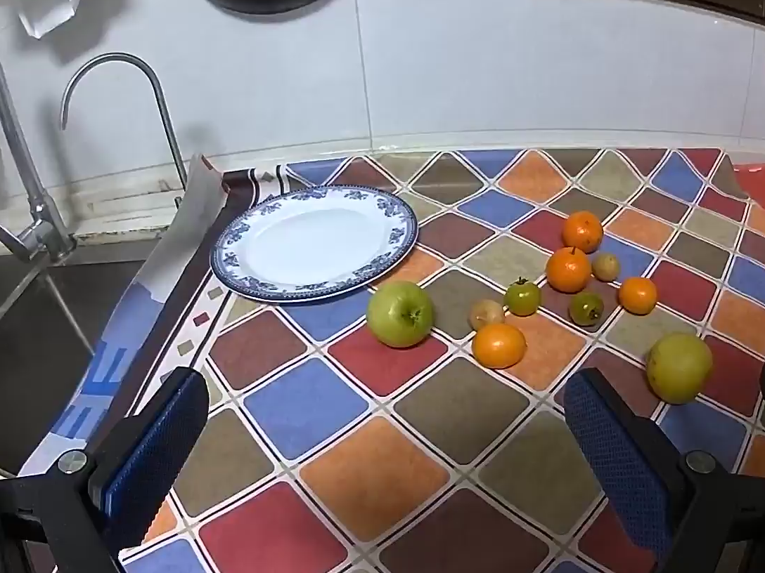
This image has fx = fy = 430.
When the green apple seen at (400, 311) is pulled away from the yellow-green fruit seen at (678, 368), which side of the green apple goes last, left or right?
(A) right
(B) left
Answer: (A) right
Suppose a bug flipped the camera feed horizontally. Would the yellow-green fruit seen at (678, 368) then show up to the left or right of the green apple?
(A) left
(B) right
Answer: (A) left
